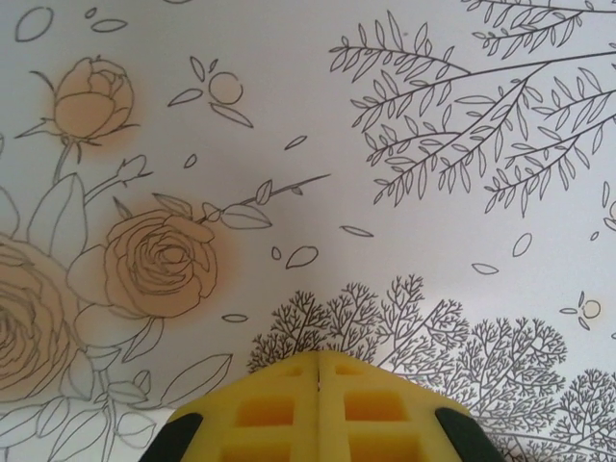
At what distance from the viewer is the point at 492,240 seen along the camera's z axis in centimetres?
9.9

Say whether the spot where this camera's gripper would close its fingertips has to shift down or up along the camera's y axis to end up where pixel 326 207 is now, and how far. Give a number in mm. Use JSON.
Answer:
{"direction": "up", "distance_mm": 40}

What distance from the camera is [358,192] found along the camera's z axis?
94 millimetres

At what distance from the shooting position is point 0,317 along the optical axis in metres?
0.09

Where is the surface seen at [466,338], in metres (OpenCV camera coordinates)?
(0.042, 0.029, 0.101)

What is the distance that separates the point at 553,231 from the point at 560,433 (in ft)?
0.19

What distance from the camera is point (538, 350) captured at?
104mm

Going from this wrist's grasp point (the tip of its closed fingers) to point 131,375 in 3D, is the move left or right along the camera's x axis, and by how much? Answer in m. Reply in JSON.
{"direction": "left", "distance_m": 0.046}

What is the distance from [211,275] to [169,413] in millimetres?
36

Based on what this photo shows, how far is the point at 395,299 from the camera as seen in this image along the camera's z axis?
9.7 centimetres

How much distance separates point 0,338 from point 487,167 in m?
0.13

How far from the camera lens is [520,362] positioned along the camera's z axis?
104mm

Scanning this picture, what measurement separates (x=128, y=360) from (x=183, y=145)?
53mm

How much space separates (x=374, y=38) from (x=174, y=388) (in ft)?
0.32

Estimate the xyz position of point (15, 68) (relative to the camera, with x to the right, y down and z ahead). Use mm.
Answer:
(-65, -36, 81)

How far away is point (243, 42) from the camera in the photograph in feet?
0.28

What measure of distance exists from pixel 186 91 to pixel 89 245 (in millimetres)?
42

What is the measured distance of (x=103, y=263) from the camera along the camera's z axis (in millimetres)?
87

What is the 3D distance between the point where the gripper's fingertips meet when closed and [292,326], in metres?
0.01

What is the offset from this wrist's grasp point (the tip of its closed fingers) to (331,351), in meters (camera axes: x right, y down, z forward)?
(0.003, -0.006, -0.004)

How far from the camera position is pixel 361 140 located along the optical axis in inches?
3.64

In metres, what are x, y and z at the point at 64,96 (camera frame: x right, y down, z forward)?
(-0.055, -0.030, 0.083)

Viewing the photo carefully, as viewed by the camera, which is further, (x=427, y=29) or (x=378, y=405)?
(x=427, y=29)
